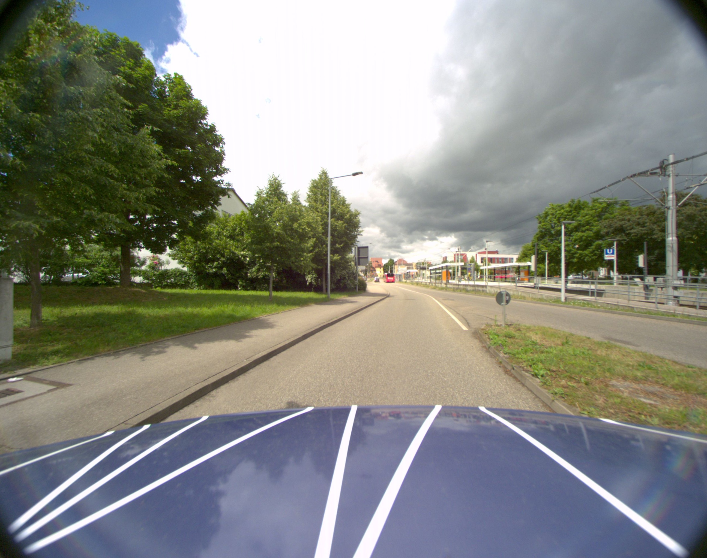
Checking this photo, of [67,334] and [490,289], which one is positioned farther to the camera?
[490,289]

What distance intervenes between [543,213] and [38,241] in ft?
172

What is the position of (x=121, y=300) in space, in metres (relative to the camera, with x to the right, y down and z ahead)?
(-9.98, 0.81, 10.61)

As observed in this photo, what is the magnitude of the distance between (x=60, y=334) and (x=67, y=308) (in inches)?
191

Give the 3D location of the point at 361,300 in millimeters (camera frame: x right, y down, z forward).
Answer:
(446, 1213, 16399)

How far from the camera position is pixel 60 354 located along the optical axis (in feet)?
14.9

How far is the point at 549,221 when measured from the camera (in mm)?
39023

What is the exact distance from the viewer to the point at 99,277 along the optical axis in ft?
58.3

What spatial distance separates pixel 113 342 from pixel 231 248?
16.8 m

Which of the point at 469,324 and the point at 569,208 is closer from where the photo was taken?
the point at 469,324

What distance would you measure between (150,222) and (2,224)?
11.4 metres

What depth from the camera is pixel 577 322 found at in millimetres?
8432

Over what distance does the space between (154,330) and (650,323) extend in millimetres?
14855

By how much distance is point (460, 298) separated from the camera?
60.7ft

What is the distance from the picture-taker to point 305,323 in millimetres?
8764

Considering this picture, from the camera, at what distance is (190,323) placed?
7540 mm

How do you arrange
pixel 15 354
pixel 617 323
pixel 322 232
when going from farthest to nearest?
pixel 322 232 → pixel 617 323 → pixel 15 354

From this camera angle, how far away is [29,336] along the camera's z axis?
205 inches

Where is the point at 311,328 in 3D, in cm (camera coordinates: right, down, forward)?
(-137, 147, 782)

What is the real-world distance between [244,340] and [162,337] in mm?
1873

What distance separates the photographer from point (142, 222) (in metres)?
11.9

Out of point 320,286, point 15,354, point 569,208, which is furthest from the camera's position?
point 569,208
